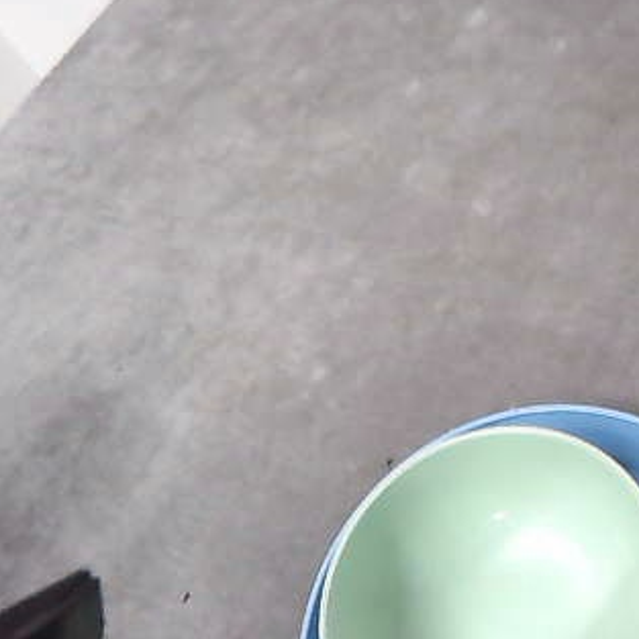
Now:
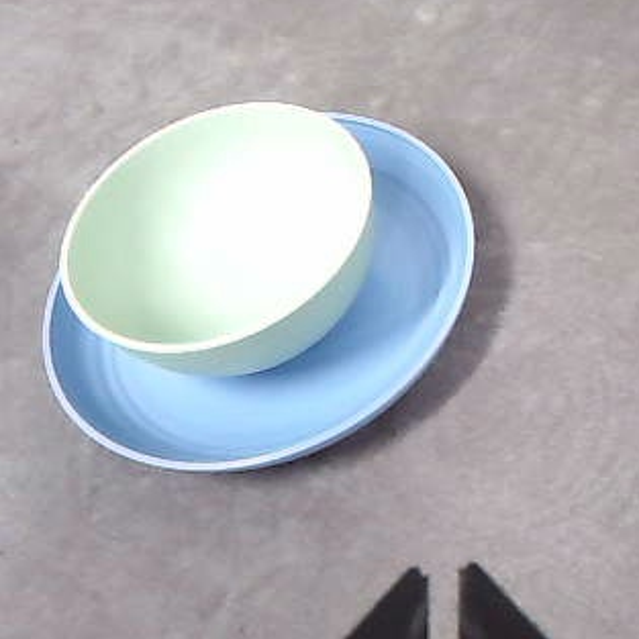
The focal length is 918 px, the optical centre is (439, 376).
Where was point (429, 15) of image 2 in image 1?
[486, 205]
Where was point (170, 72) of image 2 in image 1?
[250, 286]
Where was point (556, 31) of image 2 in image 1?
[609, 214]
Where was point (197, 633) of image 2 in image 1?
out of view
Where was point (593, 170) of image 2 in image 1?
out of view
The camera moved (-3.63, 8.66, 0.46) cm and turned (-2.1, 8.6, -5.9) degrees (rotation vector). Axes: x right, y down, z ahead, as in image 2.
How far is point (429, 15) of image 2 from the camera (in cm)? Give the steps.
Match in image 1: (486, 205)
Lens distortion: small
Without the rotation = (486, 205) rotated by (2.1, -8.6, 5.9) degrees = (367, 168)
Parallax in y = 168 - 15 = 153 px
Pixels from centre = 168 - 376 = -208 px
Depth = (focal length * move down - pixels from centre * move ahead) / parallax = (918 * 8.66 - (-208) * 0.46) / 153 = (7949.88 - (-95.68)) / 153 = 8045.56 / 153 = 52.6 cm
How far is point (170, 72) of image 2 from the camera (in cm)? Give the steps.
Match in image 1: (250, 286)
Lens distortion: small
Without the rotation = (250, 286) rotated by (2.1, -8.6, 5.9) degrees = (112, 220)
Parallax in y = 220 - 72 = 148 px
Pixels from centre = 220 - 376 = -156 px
Depth = (focal length * move down - pixels from centre * move ahead) / parallax = (918 * 8.66 - (-156) * 0.46) / 148 = (7949.88 - (-71.76)) / 148 = 8021.64 / 148 = 54.2 cm
